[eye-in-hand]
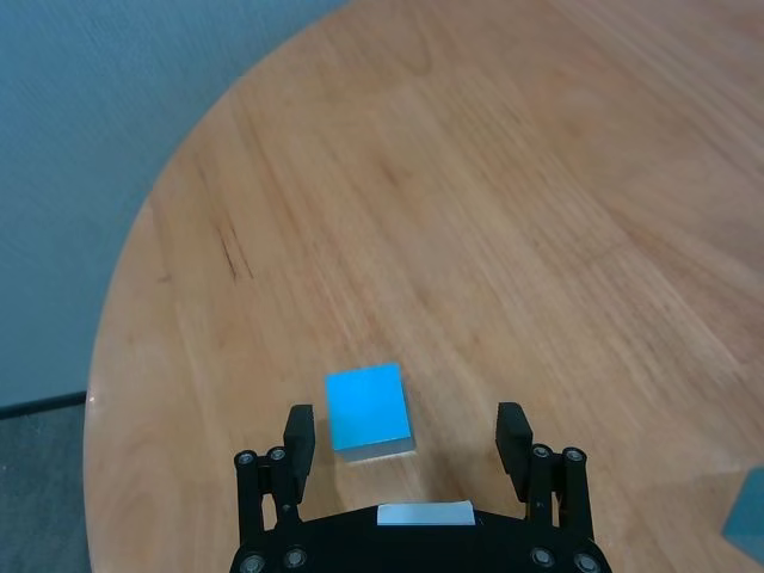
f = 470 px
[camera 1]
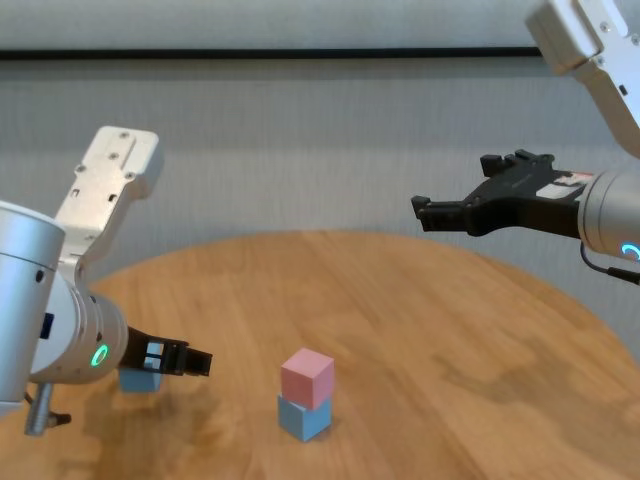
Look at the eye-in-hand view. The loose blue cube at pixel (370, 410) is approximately 31 mm in width.
